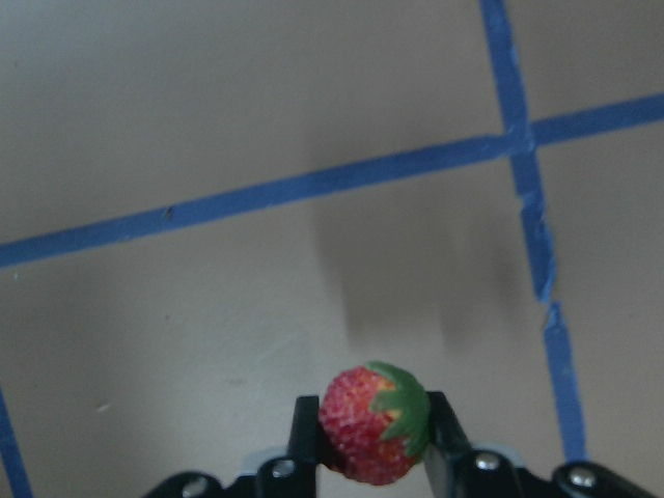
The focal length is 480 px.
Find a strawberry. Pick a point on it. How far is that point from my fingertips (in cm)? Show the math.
Where the fingertips would meet: pixel (370, 424), depth ≈ 16.0 cm
Strawberry: pixel (375, 409), depth ≈ 13.7 cm
Forward = object depth - fingertip depth = 13.7 - 16.0 = -2.3 cm
Right of the fingertips ≈ 0.0 cm
Down from the fingertips ≈ -1.3 cm
Distance = sqrt(forward^2 + right^2 + down^2) = sqrt((-2.3)^2 + 0.0^2 + (-1.3)^2) = 2.6 cm
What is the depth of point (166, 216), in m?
0.19
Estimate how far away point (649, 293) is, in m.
0.18
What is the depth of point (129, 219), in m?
0.19
